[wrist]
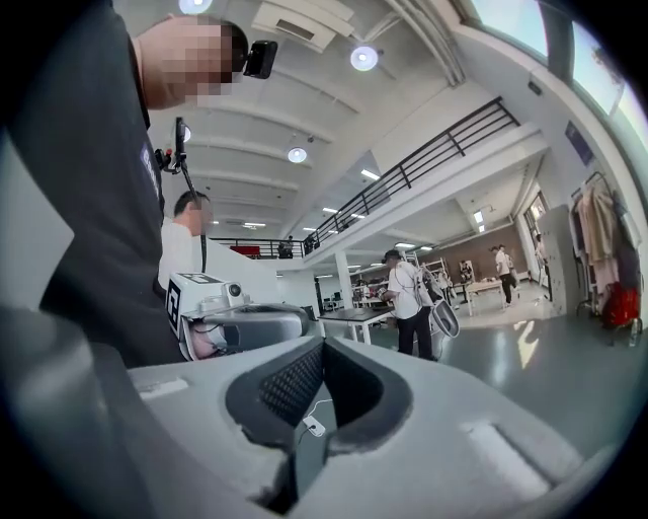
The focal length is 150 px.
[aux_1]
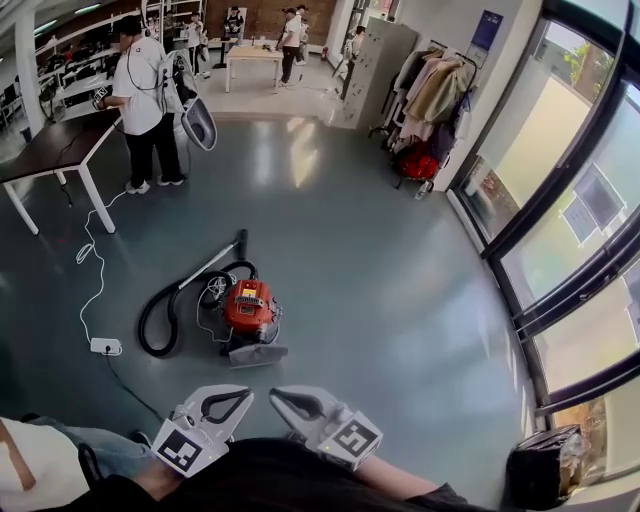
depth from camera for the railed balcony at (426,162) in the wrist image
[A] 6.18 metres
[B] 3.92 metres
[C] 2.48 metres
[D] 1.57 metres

C

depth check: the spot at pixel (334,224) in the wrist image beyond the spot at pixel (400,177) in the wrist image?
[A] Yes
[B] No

A

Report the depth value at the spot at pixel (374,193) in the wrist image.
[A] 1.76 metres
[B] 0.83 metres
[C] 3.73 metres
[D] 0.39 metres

C

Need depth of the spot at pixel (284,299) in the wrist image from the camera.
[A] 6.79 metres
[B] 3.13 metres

A

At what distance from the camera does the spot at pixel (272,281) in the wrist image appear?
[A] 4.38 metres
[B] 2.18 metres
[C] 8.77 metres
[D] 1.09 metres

A

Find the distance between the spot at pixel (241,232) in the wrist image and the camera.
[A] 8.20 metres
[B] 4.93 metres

A

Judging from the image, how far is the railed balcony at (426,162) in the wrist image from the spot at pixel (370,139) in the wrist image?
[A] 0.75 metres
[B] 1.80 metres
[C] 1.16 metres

B

